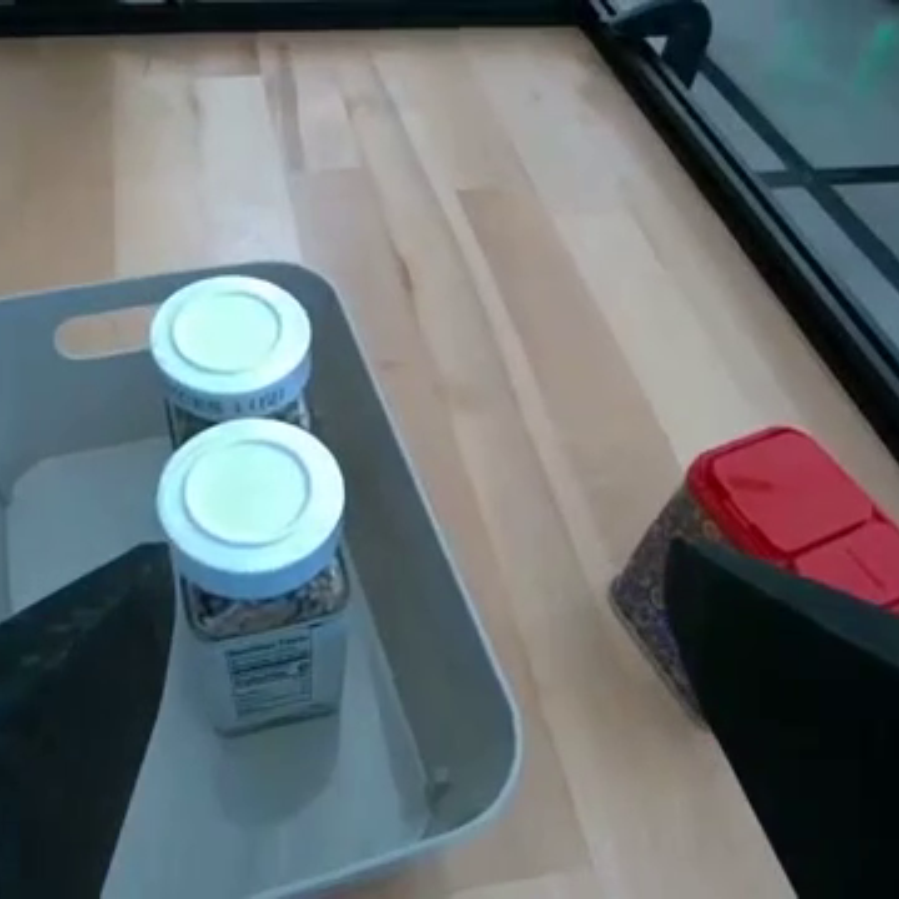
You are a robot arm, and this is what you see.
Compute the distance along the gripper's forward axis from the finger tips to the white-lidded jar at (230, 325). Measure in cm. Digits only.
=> 12.8
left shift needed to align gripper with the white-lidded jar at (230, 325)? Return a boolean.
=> true
